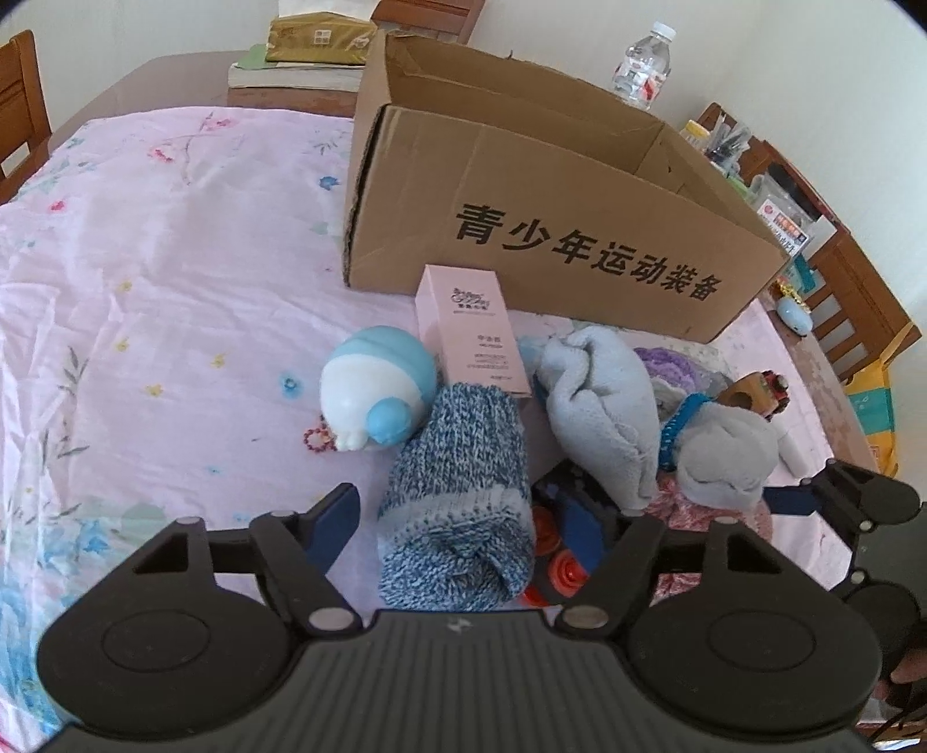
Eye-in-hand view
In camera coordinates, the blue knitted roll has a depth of 122 mm.
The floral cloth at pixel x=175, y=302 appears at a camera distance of 184 mm.
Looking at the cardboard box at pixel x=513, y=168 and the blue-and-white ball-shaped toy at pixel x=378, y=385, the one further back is the cardboard box.
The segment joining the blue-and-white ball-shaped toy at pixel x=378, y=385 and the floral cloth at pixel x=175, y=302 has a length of 129 mm.
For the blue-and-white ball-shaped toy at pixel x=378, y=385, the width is 45 mm.
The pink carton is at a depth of 200 mm.
